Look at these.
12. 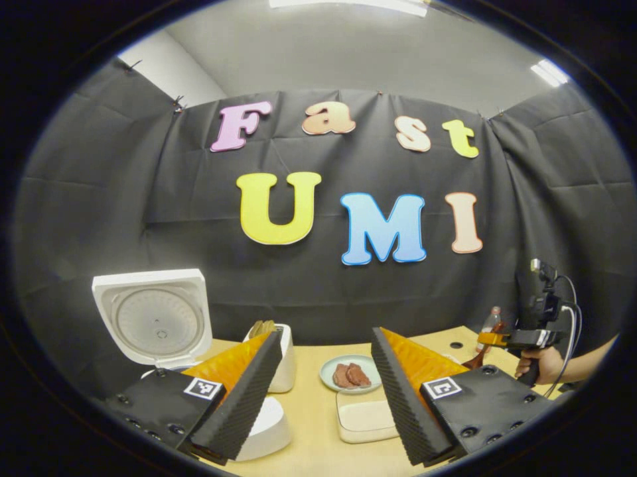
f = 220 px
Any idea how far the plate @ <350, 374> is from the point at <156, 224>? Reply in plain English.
Close to 109.2 cm.
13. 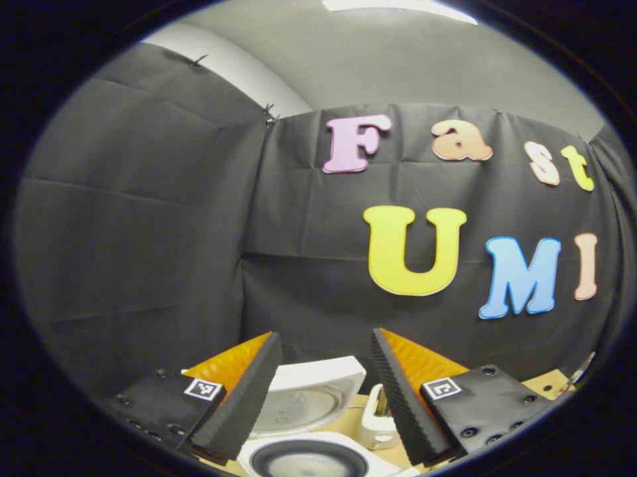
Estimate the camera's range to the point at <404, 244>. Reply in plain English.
The camera is 68.1 cm from the point at <404, 244>.
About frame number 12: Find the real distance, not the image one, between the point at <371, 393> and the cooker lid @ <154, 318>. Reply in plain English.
approx 60.3 cm
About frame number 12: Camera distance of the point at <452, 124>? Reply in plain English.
The camera is 81.3 cm from the point at <452, 124>.
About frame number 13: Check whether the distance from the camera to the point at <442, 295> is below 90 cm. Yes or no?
yes
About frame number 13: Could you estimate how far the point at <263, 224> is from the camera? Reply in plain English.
87.6 cm, roughly.
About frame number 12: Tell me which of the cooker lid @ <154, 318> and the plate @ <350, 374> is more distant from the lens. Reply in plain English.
The plate, it's more distant.
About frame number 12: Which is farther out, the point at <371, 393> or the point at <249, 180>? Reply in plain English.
The point at <249, 180> is further.
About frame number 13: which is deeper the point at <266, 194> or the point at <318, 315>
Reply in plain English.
The point at <266, 194>, I'd say.
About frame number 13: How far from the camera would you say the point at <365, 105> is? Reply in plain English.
84.8 cm, roughly.
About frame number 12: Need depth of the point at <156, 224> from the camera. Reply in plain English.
Estimated at 81.1 cm.
